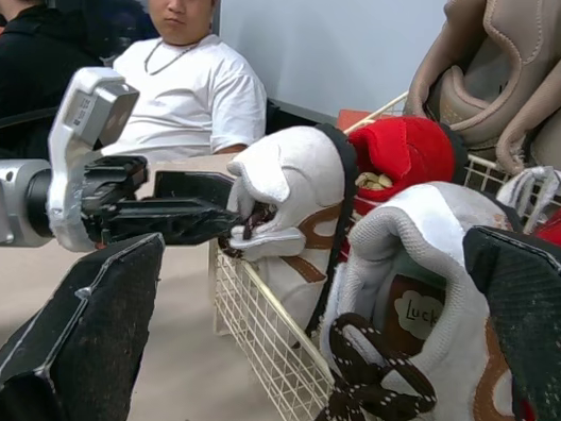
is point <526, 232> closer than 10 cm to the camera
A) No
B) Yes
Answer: A)
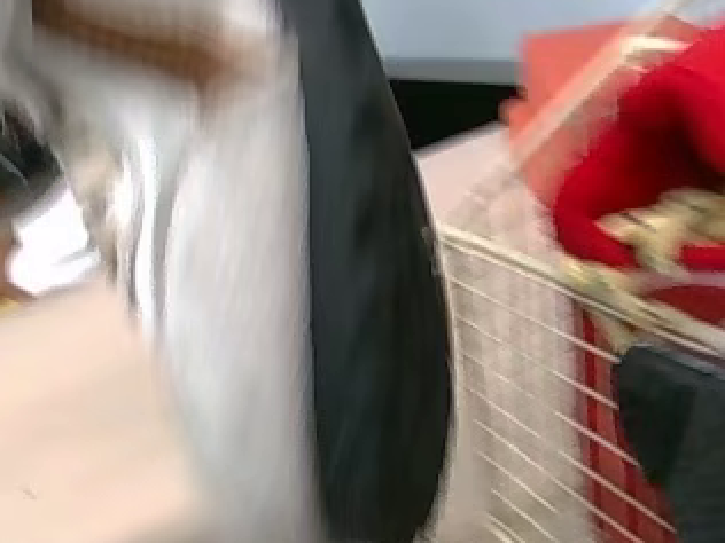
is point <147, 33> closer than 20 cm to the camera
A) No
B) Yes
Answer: B)
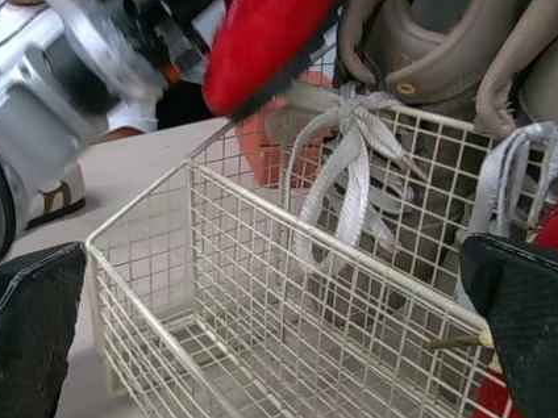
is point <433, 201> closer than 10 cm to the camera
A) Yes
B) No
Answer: B)
